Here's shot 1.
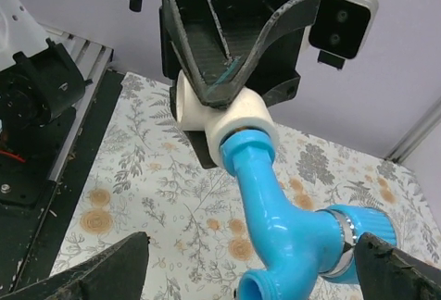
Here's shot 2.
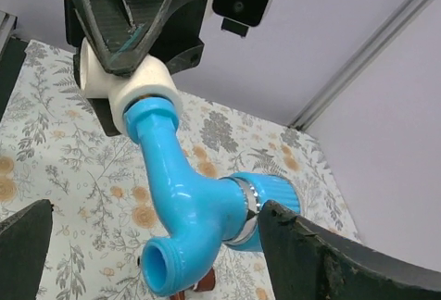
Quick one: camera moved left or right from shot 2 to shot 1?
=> left
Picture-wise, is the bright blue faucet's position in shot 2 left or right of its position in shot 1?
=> left
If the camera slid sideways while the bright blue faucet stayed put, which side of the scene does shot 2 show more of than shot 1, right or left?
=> right
